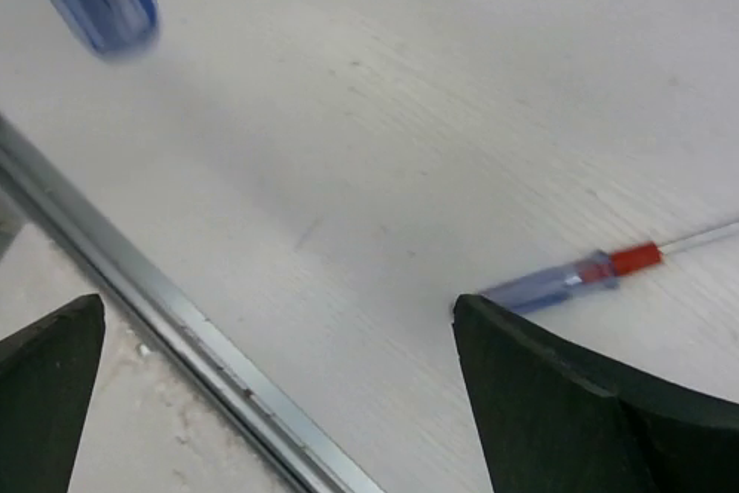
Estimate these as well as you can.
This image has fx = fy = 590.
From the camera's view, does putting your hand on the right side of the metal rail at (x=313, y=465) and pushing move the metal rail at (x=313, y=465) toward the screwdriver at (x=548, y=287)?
No.
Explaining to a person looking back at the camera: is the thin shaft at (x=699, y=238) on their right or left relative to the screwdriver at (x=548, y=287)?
Left.
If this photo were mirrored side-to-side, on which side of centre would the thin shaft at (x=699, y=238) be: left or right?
Left.
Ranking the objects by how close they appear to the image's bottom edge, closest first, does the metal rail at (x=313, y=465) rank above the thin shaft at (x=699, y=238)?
Yes.
